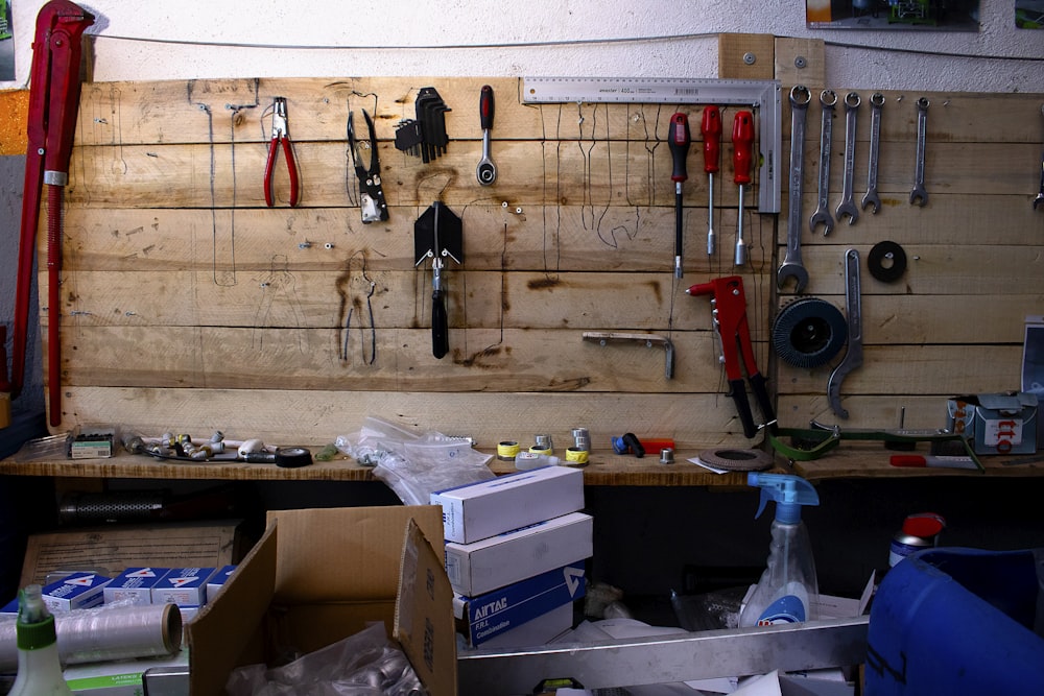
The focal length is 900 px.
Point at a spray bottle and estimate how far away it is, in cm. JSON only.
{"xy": [784, 555], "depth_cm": 136.6}
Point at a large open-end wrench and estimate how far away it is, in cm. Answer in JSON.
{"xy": [795, 191], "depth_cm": 181.5}
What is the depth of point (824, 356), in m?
1.811
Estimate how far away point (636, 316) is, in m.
1.851
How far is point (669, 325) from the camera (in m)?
1.849
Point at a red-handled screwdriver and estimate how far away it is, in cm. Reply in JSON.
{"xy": [678, 173], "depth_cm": 179.1}
